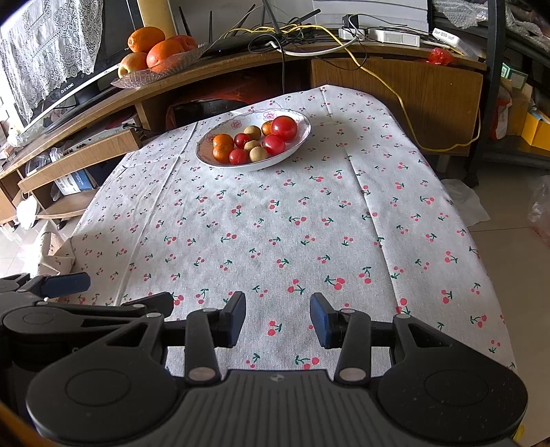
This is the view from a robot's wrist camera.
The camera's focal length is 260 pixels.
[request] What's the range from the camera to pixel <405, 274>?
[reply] Roughly 21.5 centimetres from the viewpoint.
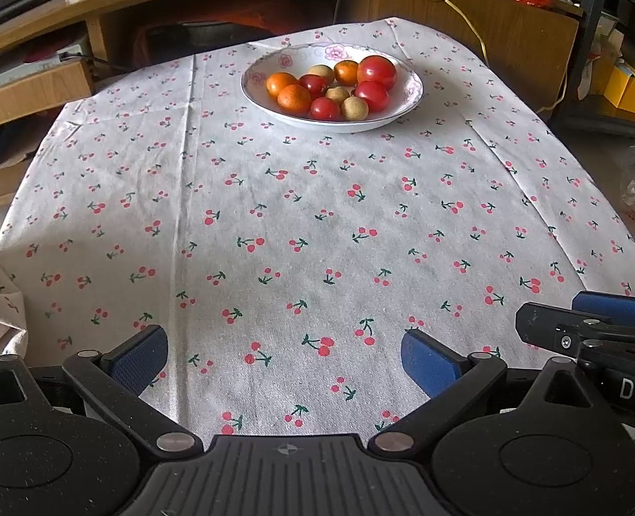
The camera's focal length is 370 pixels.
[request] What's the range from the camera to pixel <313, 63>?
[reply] Roughly 39.7 centimetres from the viewpoint.
